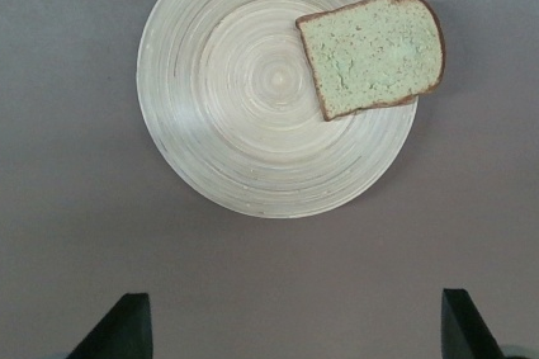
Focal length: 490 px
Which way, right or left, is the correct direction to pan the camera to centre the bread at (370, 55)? right
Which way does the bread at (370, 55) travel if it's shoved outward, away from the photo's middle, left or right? right
